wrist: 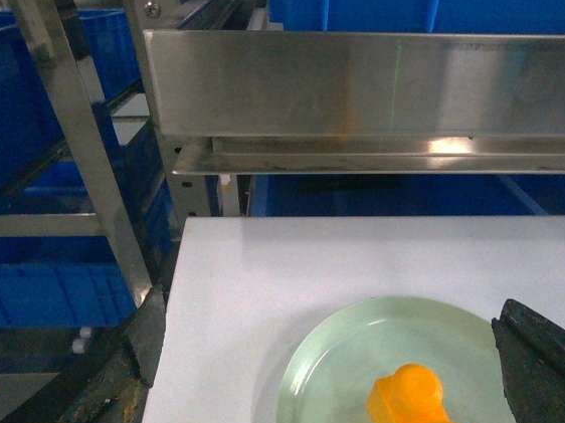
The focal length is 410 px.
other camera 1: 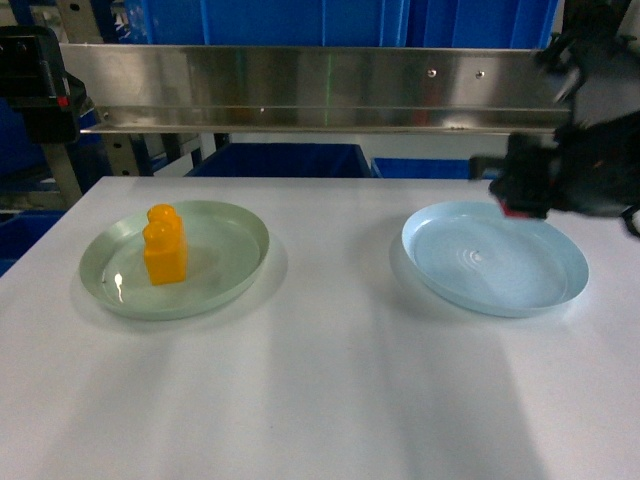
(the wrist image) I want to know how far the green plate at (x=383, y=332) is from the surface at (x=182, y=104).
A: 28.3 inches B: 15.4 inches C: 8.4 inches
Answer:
C: 8.4 inches
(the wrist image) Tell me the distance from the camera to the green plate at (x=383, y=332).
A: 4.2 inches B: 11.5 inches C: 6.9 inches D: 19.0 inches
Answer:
B: 11.5 inches
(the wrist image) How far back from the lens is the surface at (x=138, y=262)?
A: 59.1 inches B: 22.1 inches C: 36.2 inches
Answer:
B: 22.1 inches
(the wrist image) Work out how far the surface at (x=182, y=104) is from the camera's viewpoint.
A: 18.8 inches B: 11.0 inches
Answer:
B: 11.0 inches
